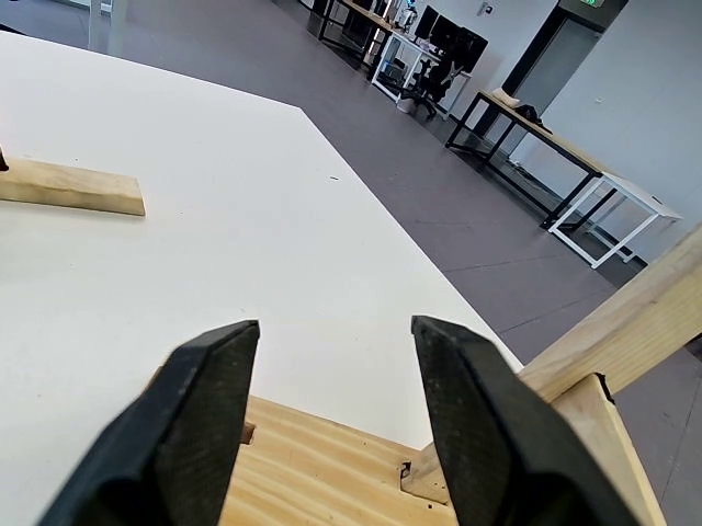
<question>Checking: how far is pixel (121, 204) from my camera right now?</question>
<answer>About 11.0 inches from the camera.</answer>
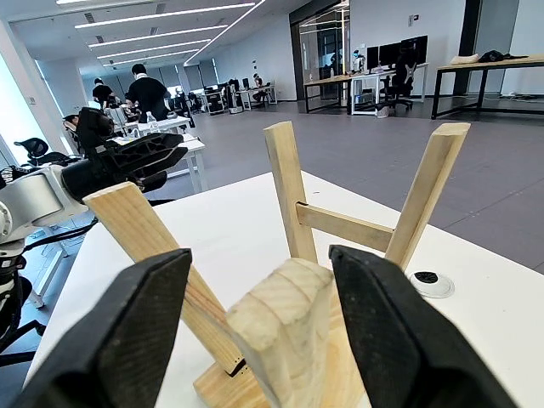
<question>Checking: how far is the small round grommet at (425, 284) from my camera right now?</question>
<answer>About 13.4 inches from the camera.</answer>
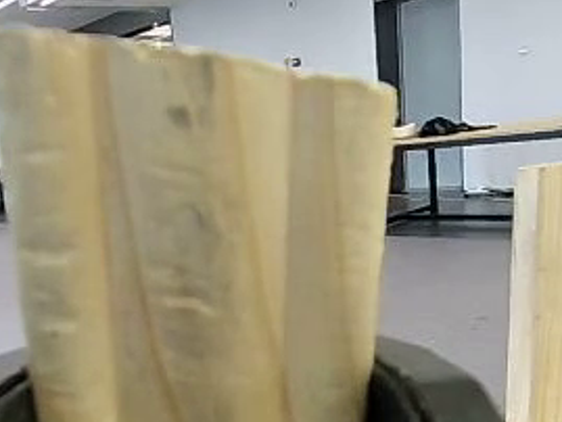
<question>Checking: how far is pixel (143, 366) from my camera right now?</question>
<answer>About 2.8 inches from the camera.</answer>
